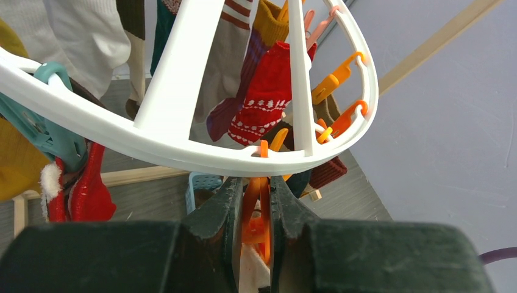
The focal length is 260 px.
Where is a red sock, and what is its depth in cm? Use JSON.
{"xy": [268, 99], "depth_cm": 35.5}
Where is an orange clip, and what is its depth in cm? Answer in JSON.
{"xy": [341, 128], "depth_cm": 18.7}
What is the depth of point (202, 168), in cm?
11.0
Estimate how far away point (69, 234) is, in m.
0.034
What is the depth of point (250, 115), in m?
0.376
